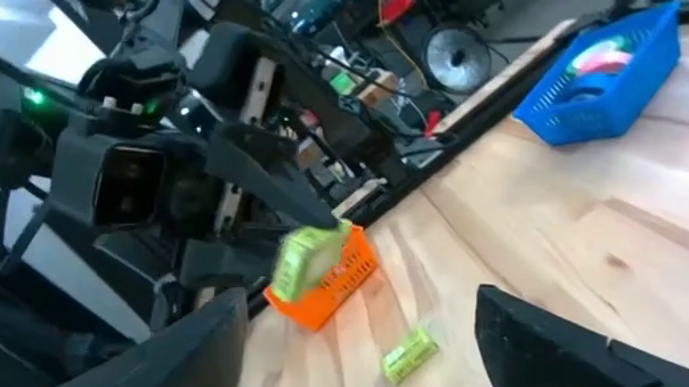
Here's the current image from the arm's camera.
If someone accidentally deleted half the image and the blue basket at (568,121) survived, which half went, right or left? left
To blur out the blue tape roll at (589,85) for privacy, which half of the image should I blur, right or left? right
